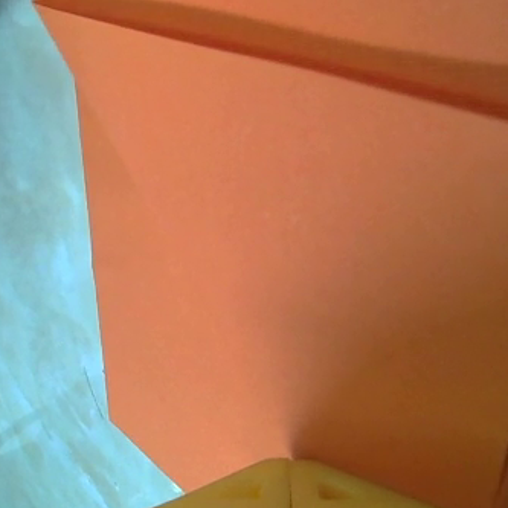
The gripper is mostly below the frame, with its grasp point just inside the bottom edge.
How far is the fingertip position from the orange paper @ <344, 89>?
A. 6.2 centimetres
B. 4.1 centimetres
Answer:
A.
